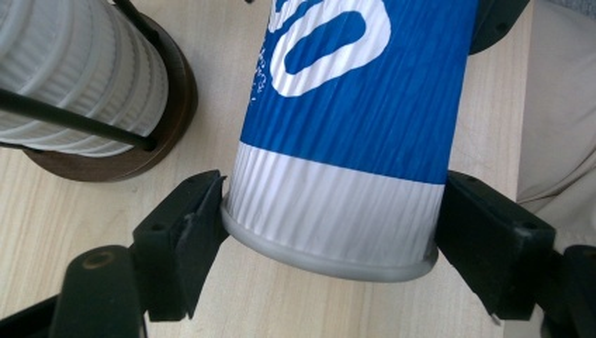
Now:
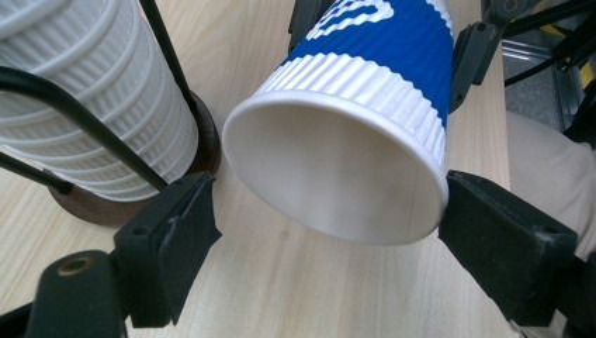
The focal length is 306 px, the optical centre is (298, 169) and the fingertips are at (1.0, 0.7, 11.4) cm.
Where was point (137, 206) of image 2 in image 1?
[116, 160]
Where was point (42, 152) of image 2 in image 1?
out of view
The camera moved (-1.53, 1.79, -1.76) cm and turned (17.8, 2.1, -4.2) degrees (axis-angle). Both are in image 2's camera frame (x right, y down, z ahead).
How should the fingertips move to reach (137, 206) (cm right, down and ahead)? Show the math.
In image 1: (116, 160)
Lens distortion: small
Without the rotation = (116, 160) rotated by (-17.8, -2.1, 4.2) degrees = (92, 243)
Disparity in x = 92 - 137 = -45 px
Pixels from centre = 92 - 298 = -206 px
Depth = (focal length * move right - pixels from centre * move ahead) / disparity = (306 * (-1.53) - (-206) * (-1.76)) / (-45) = (-468.18 - 362.56) / (-45) = -830.74 / (-45) = 18.5 cm
Right of the camera = (x - centre x) * depth / focal length = (137 - 298) * 18.5 / 306 = -9.7 cm
Down from the camera = (y - centre y) * depth / focal length = (206 - 169) * 18.5 / 306 = 2.2 cm
Offset = (right, down, depth) - fingertips = (-9.7, 2.2, 18.5) - (1.0, 0.7, 11.4) = (-10.7, 1.5, 7.1) cm
Between the fingers? no
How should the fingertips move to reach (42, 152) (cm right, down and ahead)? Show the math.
In image 1: out of view, so can't triangulate
Depth by eye: about 12.2 cm
Right of the camera = (x - centre x) * depth / focal length = (42 - 298) * 12.2 / 306 = -10.2 cm
Down from the camera = (y - centre y) * depth / focal length = (152 - 169) * 12.2 / 306 = -0.7 cm
Offset = (right, down, depth) - fingertips = (-10.2, -0.7, 12.2) - (1.0, 0.7, 11.4) = (-11.2, -1.4, 0.8) cm
Between the fingers? no
